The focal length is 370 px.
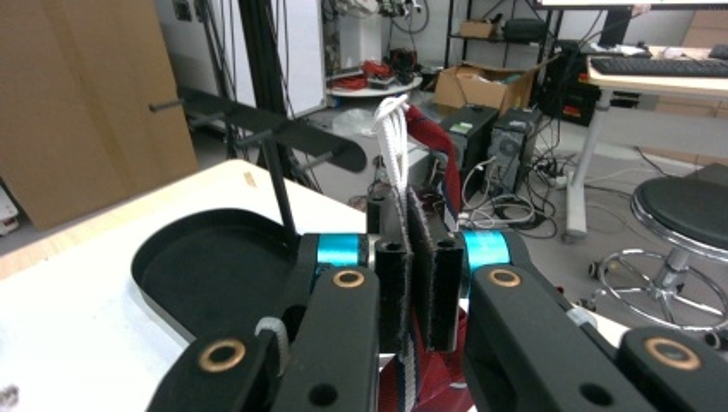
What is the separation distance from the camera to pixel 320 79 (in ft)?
8.287

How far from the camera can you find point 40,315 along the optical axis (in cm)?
37.8

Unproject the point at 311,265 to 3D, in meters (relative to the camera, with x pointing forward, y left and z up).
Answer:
(0.082, 0.011, -0.013)

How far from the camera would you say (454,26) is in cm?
290.3

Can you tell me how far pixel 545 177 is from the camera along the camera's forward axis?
183.4 cm

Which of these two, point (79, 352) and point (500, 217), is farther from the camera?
point (500, 217)

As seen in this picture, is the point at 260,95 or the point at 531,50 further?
the point at 531,50

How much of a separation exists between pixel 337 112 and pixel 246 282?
8.032 ft

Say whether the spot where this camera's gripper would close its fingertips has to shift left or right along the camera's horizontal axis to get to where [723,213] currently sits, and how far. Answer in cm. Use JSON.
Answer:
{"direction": "right", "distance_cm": 84.2}

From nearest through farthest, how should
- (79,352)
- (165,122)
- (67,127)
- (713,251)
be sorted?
(79,352) → (713,251) → (67,127) → (165,122)

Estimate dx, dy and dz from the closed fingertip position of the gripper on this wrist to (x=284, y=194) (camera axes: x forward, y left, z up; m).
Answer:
(0.264, 0.089, 0.017)

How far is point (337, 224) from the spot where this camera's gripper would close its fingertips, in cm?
40.9

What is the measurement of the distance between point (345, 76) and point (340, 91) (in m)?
0.155

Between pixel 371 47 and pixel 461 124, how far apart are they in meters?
1.602

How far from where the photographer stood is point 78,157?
1.610 metres

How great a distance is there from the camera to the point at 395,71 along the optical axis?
9.722 feet

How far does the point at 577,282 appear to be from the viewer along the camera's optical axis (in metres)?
1.269

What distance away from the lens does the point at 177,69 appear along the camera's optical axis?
215.9 cm

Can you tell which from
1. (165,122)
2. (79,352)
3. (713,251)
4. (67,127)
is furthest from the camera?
(165,122)

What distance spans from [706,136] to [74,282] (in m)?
1.865

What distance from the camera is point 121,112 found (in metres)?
1.662

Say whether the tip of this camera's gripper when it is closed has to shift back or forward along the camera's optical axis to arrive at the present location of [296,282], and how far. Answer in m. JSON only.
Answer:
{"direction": "back", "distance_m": 0.036}

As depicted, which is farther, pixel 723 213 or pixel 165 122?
pixel 165 122

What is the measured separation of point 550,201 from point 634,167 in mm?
689

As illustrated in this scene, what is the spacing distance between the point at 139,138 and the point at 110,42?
427 millimetres

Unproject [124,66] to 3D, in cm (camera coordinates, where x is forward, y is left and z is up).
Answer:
(160.2, 103.4, 60.3)

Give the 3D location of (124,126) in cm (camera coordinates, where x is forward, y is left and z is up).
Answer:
(169.4, 109.3, 36.2)
